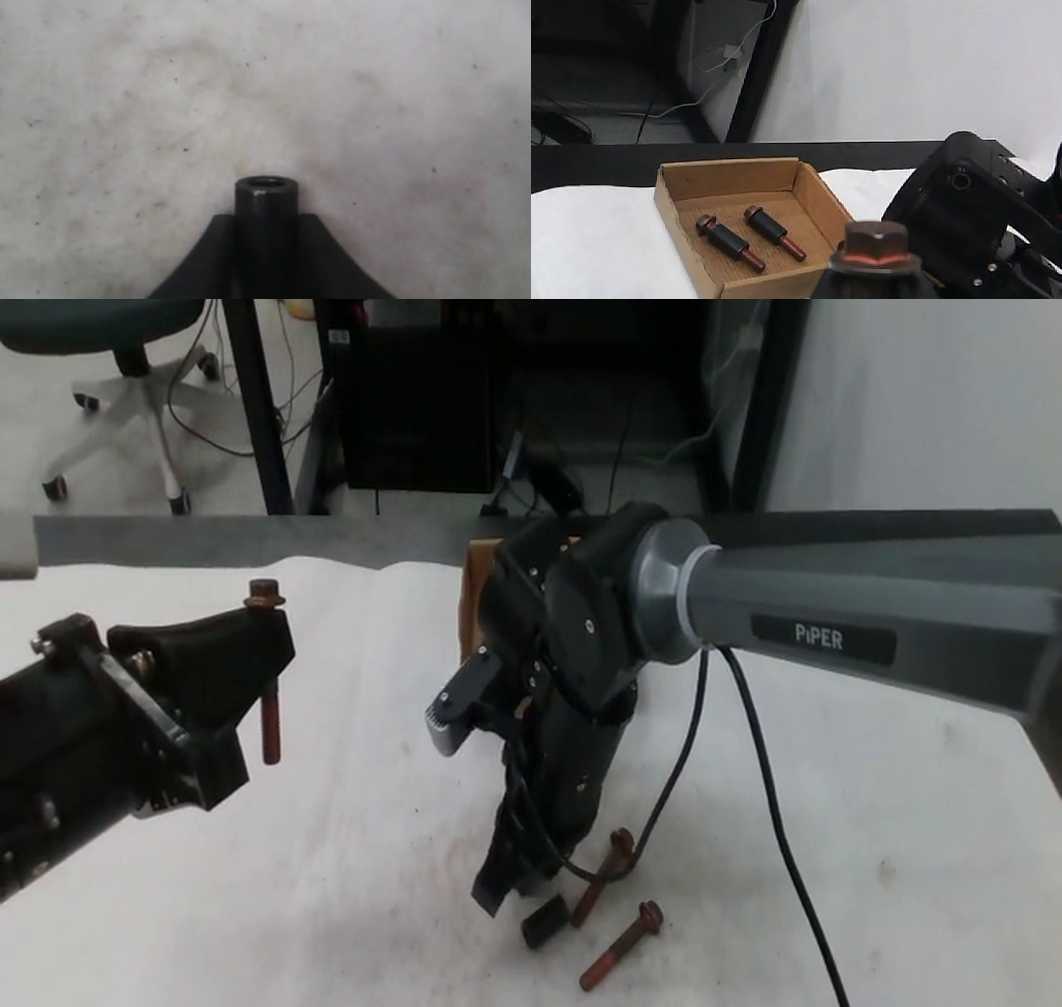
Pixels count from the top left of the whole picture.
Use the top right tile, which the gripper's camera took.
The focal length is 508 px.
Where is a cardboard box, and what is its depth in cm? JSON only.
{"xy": [753, 289], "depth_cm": 39.8}
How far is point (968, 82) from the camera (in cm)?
94.2
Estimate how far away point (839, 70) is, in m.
1.243
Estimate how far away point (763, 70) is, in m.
1.456
